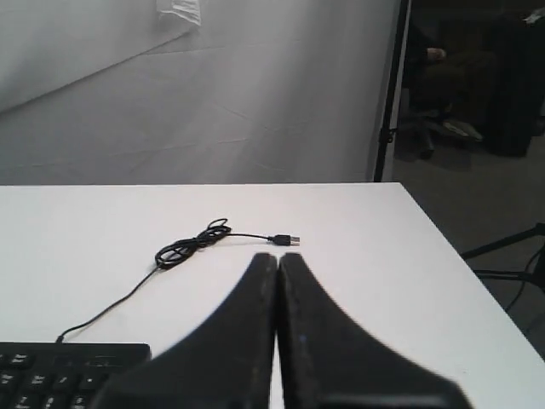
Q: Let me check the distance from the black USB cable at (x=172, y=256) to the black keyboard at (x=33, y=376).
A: 19.1 cm
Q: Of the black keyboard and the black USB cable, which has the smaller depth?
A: The black keyboard
